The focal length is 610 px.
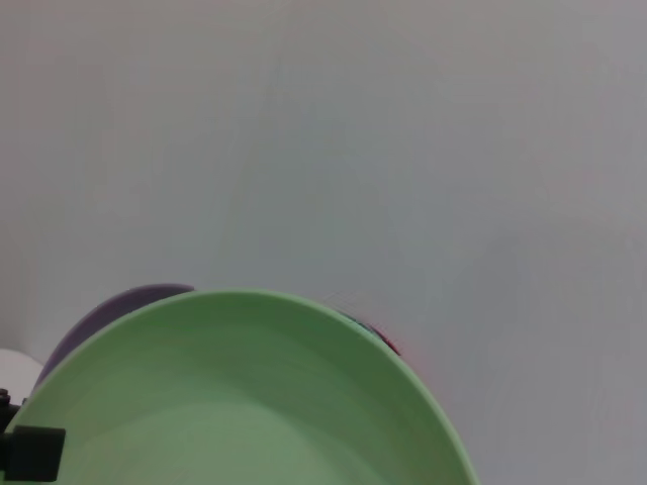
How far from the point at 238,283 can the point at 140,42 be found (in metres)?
0.32

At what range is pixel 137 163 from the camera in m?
0.71

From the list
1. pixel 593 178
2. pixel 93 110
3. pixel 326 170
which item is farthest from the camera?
pixel 93 110

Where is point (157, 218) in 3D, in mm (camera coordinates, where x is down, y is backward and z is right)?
(-28, -691, -195)

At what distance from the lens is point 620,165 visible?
47.7 centimetres

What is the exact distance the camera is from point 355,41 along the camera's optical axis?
610 millimetres

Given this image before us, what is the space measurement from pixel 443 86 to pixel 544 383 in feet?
0.89

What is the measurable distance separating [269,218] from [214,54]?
20.5cm

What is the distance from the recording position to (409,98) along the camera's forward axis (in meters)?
0.57

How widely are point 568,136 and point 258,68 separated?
0.33m

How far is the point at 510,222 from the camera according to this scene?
0.51 meters

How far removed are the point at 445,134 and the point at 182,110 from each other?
12.24 inches

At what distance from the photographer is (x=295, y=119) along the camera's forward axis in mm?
628

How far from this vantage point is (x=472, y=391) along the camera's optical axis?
1.616ft

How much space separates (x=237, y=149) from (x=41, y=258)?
11.56 inches

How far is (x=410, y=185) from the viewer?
554 mm

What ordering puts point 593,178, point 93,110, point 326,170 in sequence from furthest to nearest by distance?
1. point 93,110
2. point 326,170
3. point 593,178

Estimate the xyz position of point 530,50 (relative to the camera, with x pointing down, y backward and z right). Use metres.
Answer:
(-0.166, -0.528, 0.171)

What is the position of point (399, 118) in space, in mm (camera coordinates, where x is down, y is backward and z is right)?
(-117, -573, 65)

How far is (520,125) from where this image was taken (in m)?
0.52

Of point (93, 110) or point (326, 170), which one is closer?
point (326, 170)

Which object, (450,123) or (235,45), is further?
(235,45)
